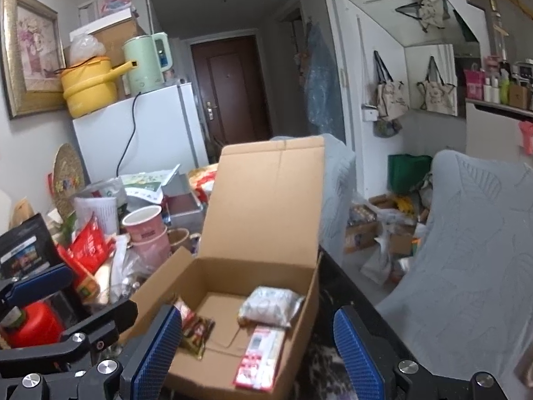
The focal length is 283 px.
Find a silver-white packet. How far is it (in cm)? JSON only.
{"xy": [271, 306], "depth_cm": 43.3}
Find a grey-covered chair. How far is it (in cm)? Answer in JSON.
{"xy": [493, 279], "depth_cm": 44.6}
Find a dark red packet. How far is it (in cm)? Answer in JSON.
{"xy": [195, 333], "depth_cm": 43.6}
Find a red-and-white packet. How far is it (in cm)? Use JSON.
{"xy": [259, 357], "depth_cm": 39.2}
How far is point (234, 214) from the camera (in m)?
0.532
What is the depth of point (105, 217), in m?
0.609
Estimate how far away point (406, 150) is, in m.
2.033
